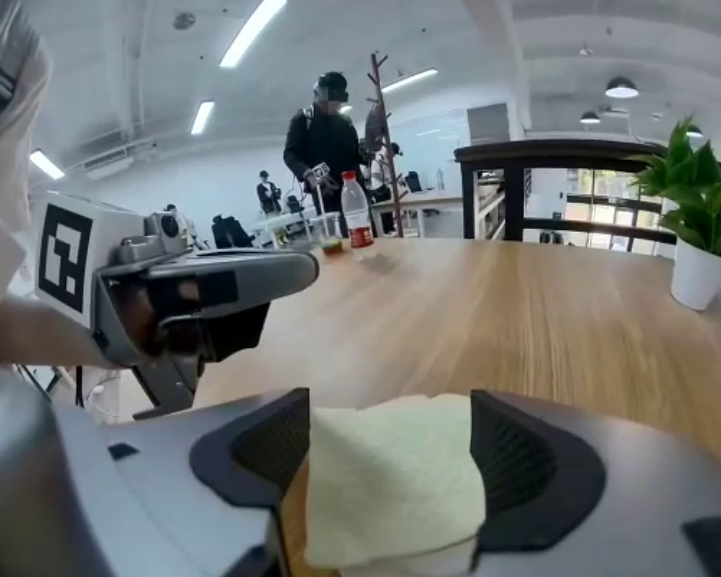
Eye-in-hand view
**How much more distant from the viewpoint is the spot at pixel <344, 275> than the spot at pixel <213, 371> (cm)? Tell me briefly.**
It's 21.9cm deeper.

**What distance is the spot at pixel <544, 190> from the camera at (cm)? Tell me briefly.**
Close to 487.3cm.

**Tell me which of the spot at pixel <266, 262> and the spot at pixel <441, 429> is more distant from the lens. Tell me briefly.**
The spot at pixel <441, 429> lies farther out.

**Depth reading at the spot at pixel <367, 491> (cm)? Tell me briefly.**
Its depth is about 12.6cm.

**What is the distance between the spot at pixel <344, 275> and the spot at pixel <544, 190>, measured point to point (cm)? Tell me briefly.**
Approximately 757.1cm.

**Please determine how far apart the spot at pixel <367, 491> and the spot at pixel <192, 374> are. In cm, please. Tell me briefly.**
I'd say 15.6cm.

